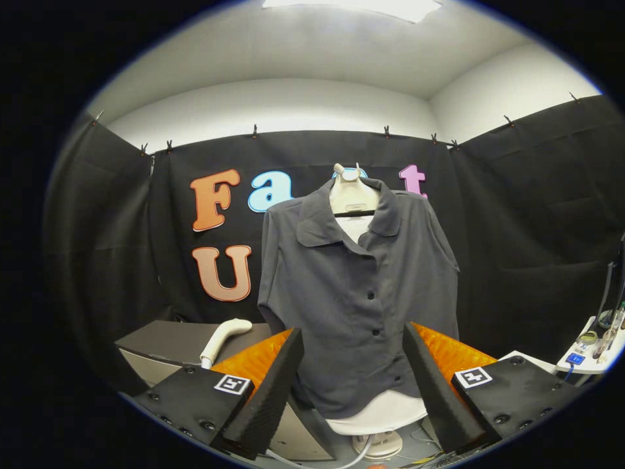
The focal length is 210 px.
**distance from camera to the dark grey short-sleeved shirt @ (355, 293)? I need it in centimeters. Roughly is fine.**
I'd estimate 42 cm.

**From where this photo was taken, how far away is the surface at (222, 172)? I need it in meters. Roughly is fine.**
Approximately 1.06 m.

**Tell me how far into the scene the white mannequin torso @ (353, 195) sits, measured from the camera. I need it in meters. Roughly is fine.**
Its depth is about 0.50 m.

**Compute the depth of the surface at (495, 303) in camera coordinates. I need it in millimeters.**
The depth is 834 mm.

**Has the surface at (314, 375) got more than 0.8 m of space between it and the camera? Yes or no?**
No

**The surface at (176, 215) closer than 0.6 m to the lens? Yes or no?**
No

